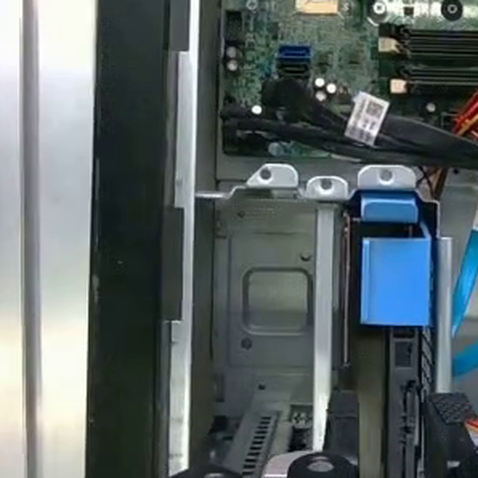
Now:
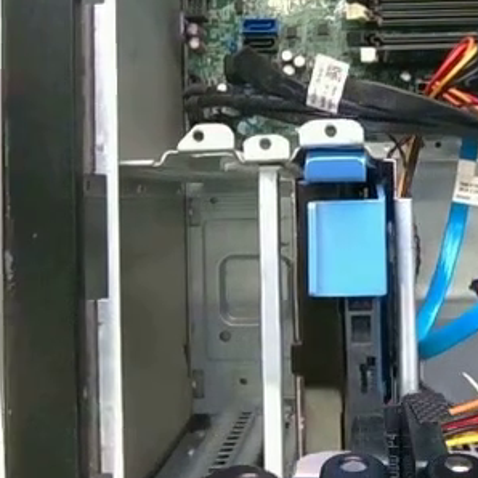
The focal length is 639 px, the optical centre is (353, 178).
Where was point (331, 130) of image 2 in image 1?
[386, 175]
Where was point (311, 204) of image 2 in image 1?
[366, 240]
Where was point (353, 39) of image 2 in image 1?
[383, 69]
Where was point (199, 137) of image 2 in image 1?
[266, 175]
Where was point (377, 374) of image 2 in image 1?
[415, 394]
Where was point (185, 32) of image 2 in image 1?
[224, 55]
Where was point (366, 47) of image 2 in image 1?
[396, 79]
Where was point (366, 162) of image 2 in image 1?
[415, 205]
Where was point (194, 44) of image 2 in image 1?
[232, 66]
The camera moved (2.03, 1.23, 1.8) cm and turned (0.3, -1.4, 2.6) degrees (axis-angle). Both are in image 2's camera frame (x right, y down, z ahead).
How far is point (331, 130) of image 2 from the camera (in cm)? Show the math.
Same point in image 1: (386, 175)
Lens distortion: small
Without the rotation = (386, 175) rotated by (-0.3, 1.4, -2.6) degrees = (402, 176)
Parallax in x = 402 - 331 = 71 px
Pixels from centre = 402 - 353 = 49 px
Depth = (focal length * move right - pixels from centre * move ahead) / parallax = (639 * 2.03 - 49 * 1.8) / 71 = (1297.17 - 88.2) / 71 = 1208.97 / 71 = 17.0 cm
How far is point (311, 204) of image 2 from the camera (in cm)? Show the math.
Same point in image 1: (366, 240)
Lens distortion: small
Without the rotation = (366, 240) rotated by (-0.3, 1.4, -2.6) degrees = (385, 242)
Parallax in x = 385 - 311 = 74 px
Pixels from centre = 385 - 353 = 32 px
Depth = (focal length * move right - pixels from centre * move ahead) / parallax = (639 * 2.03 - 32 * 1.8) / 74 = (1297.17 - 57.6) / 74 = 1239.57 / 74 = 16.8 cm
